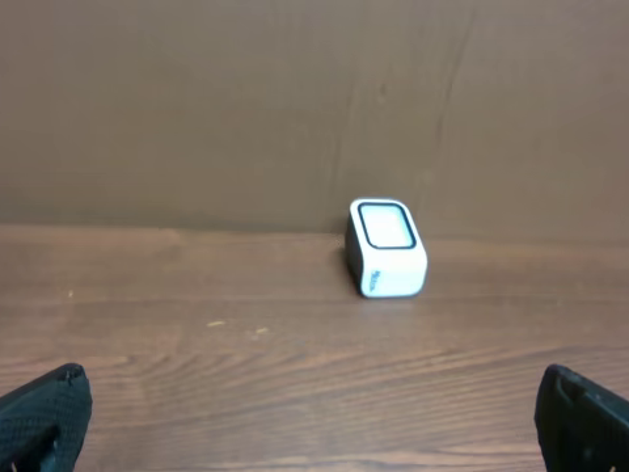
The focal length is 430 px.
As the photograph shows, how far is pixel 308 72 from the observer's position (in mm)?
562

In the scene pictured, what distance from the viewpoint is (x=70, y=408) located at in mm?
87

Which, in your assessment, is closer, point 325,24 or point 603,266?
point 325,24

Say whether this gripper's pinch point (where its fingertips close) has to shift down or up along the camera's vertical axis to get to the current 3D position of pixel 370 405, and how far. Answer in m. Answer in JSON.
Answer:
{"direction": "down", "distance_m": 0.135}

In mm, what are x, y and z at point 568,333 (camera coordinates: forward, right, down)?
(563, 334, 129)

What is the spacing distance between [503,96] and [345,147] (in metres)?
0.243

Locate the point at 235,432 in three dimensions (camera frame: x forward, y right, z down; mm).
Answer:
(381, -72, 177)

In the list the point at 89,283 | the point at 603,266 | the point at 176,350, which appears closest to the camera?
the point at 176,350

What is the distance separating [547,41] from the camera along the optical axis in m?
0.589

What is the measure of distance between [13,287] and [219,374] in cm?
27.6

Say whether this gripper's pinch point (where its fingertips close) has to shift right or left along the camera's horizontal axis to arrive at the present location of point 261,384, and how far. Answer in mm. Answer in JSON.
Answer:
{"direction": "left", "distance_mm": 51}

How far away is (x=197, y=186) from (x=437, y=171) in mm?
370

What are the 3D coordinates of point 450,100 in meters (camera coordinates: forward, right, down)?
(0.613, 0.194, -0.195)

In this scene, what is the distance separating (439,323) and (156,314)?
1.140ft

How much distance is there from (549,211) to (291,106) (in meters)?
0.497

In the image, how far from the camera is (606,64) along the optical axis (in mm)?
622

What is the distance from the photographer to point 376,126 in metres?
0.618

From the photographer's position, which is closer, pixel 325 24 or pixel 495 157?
pixel 325 24

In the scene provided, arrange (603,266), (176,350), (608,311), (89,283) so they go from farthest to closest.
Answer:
(603,266)
(608,311)
(89,283)
(176,350)

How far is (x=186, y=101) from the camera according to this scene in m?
0.558

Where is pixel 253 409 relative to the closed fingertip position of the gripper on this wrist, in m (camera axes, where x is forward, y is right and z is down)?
(0.307, -0.056, 0.131)

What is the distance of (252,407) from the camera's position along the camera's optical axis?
15.94 inches

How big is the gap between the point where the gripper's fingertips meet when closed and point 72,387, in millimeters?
49

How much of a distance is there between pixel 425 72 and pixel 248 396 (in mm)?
471

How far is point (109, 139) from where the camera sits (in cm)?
56.9

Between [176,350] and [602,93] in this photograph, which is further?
[602,93]

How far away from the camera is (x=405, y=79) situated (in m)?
0.586
